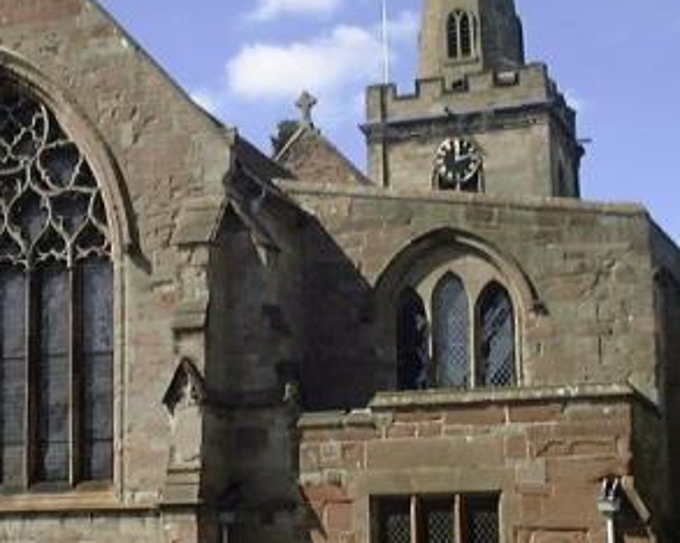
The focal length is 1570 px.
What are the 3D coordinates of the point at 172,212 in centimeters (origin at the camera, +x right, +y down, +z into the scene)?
(-271, -96, 2536)

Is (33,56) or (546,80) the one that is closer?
(33,56)

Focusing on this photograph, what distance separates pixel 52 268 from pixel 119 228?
5.41ft

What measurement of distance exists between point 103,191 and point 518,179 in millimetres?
31416

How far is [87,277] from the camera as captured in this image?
26.2 meters

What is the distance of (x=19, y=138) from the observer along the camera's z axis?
2699 centimetres

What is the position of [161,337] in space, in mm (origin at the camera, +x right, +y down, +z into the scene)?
(-2852, 1055, 24944)

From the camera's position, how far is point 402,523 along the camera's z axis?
2328 centimetres

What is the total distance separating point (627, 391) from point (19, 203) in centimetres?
1097

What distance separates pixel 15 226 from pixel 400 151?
104ft

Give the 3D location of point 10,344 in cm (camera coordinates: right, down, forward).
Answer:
(-563, 125, 2651)

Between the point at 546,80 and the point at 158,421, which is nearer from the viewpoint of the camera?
the point at 158,421

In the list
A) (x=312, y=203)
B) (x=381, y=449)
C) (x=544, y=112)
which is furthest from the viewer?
(x=544, y=112)

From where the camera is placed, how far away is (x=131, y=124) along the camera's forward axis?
2595cm

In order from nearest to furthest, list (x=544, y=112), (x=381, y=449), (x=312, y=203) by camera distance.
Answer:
1. (x=381, y=449)
2. (x=312, y=203)
3. (x=544, y=112)

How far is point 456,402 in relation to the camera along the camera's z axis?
23.0 metres

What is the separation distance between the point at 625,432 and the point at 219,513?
6.06 meters

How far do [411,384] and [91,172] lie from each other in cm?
652

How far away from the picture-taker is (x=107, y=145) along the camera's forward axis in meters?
26.0

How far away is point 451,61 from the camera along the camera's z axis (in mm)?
57914

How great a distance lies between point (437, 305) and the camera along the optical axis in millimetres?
26880

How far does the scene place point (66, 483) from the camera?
25.5 m

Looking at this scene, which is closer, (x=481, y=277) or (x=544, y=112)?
(x=481, y=277)
